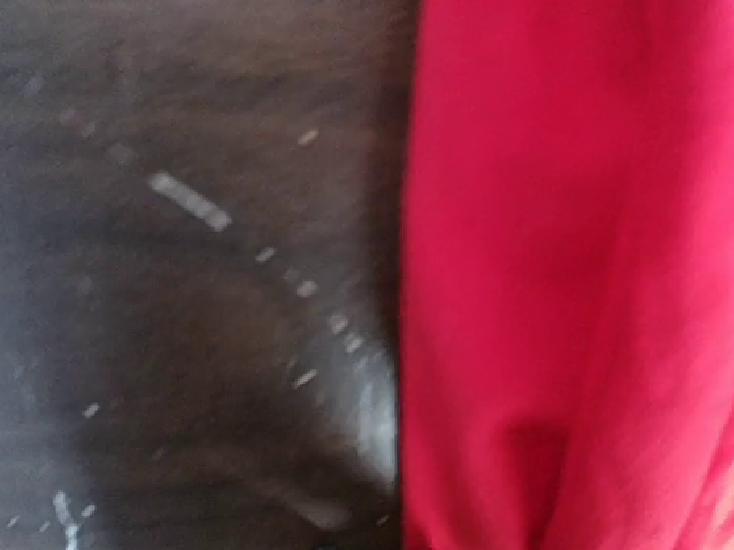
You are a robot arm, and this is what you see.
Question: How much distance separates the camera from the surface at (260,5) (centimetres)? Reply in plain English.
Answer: Around 6.6 centimetres.

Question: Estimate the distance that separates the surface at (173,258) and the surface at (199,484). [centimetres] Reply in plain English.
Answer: Just about 3.8 centimetres.

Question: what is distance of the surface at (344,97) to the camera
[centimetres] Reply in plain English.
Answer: About 7.2 centimetres from the camera.

